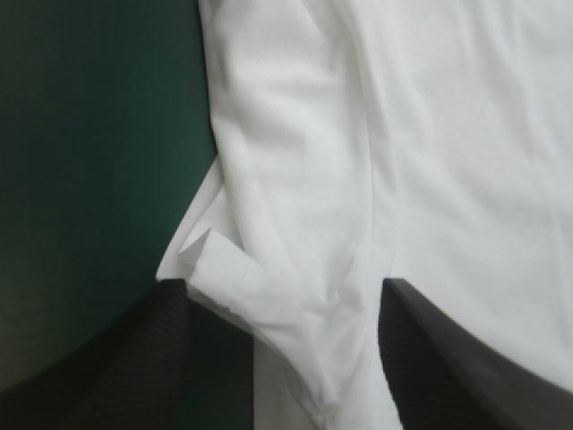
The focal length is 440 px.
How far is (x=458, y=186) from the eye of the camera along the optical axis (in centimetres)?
21.5

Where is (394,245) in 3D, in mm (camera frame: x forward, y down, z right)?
(199, 23, 50)

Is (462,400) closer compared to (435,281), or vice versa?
(462,400)

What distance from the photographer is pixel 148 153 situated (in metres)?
0.19

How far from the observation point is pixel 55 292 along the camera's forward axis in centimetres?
17.7

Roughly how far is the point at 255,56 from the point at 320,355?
125 millimetres

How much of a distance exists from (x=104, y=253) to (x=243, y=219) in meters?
0.06

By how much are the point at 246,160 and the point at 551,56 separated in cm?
17.4

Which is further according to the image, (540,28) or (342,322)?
(540,28)

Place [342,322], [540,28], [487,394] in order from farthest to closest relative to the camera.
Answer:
[540,28] > [342,322] > [487,394]

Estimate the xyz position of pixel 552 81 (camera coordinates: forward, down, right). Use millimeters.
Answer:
(235, -59, 142)

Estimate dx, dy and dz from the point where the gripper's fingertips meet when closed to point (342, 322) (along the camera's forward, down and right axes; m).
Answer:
(0.046, 0.017, 0.021)

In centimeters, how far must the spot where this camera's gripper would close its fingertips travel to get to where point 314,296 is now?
5.7

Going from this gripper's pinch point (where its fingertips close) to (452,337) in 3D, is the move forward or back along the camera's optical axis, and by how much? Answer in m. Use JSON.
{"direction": "back", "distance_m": 0.034}

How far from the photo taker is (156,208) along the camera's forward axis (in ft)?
0.62

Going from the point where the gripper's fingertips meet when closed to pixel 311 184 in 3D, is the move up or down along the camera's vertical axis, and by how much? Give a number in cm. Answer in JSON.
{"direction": "up", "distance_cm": 3.5}

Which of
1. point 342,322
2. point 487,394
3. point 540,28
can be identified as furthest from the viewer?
point 540,28

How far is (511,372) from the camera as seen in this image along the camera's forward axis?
0.07 meters

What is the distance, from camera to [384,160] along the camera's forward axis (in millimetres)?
200

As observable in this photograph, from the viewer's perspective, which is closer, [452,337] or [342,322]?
[452,337]

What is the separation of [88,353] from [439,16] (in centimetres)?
21.9

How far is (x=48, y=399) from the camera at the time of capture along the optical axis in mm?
65

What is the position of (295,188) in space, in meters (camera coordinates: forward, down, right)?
(0.189, -0.002, 0.005)

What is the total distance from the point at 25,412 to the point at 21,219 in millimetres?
138

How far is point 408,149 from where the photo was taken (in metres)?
0.21

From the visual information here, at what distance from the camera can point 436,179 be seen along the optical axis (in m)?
0.21

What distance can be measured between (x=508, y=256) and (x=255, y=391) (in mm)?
133
